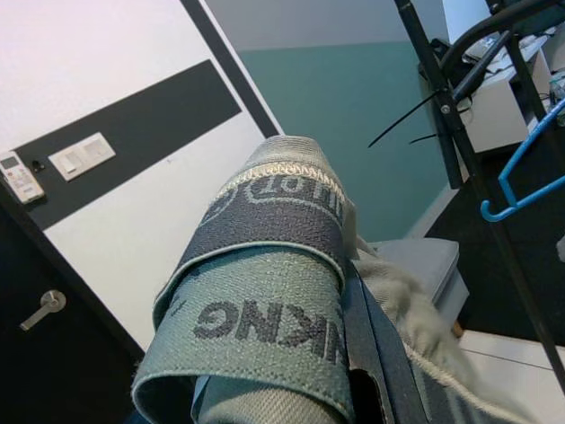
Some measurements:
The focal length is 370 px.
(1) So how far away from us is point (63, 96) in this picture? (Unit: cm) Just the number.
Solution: 94.8
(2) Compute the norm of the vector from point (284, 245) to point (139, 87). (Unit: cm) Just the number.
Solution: 111.8
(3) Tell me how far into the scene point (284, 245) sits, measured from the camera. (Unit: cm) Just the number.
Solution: 7.0
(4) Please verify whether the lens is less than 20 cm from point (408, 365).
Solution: Yes
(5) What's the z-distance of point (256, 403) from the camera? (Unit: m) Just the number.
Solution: 0.055
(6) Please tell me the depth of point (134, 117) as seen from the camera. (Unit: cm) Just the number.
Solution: 103.1
